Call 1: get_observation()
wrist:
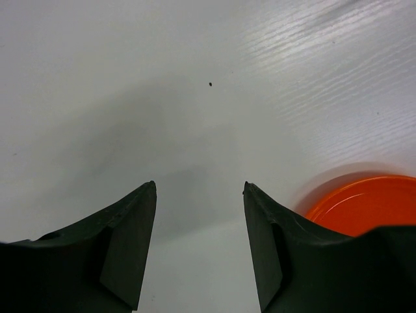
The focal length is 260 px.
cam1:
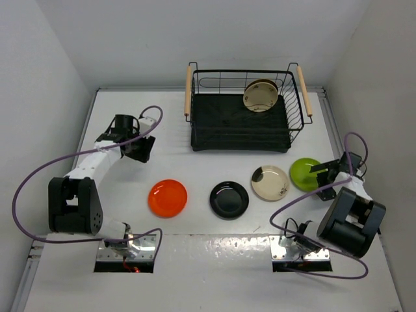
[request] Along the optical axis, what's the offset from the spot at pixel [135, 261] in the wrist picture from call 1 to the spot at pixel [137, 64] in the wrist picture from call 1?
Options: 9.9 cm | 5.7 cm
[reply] 9.9 cm
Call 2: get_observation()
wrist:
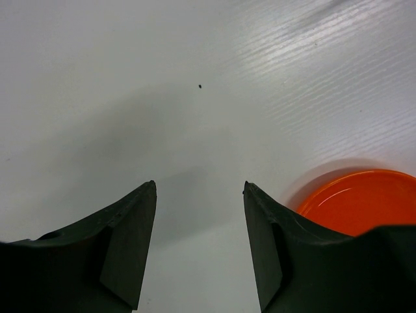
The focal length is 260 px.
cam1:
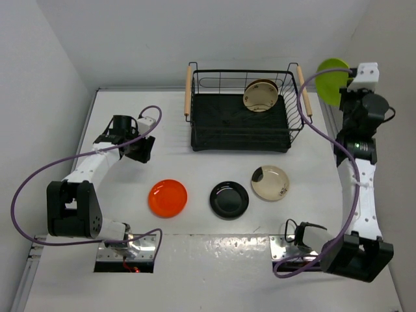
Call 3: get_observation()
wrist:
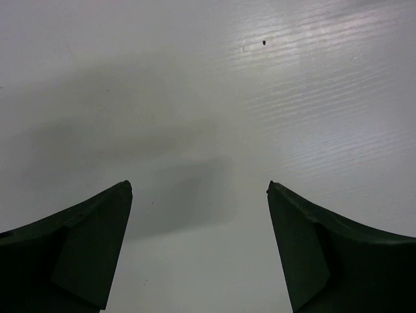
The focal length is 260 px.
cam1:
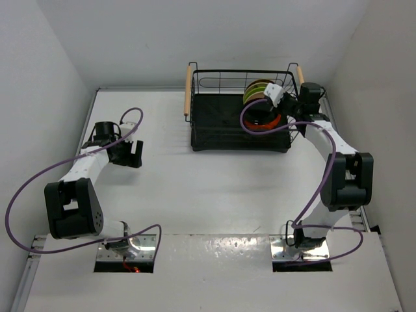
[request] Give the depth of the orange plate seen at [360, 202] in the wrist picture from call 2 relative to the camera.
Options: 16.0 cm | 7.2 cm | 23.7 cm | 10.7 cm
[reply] 23.7 cm
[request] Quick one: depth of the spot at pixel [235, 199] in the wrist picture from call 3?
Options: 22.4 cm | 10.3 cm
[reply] 22.4 cm
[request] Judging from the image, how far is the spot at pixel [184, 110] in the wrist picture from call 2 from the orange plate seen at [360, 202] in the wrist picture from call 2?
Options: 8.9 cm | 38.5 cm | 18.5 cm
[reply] 18.5 cm
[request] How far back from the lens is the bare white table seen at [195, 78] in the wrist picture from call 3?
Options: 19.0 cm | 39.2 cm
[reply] 19.0 cm
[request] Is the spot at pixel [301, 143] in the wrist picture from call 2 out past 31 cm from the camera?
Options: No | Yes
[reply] No
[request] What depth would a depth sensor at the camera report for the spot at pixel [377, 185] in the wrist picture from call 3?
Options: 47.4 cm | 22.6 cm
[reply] 22.6 cm
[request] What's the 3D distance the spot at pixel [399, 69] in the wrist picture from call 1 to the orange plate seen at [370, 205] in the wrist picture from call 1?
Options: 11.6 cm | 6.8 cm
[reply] 11.6 cm
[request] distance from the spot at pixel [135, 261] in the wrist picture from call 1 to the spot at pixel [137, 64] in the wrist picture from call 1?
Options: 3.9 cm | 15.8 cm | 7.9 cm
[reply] 15.8 cm
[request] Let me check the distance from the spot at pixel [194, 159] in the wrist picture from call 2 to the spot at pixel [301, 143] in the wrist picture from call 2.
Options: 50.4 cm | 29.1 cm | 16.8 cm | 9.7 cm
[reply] 9.7 cm
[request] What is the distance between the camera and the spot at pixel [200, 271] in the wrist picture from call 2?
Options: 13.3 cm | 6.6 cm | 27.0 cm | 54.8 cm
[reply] 27.0 cm
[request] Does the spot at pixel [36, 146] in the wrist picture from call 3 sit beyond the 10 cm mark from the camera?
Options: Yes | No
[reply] Yes
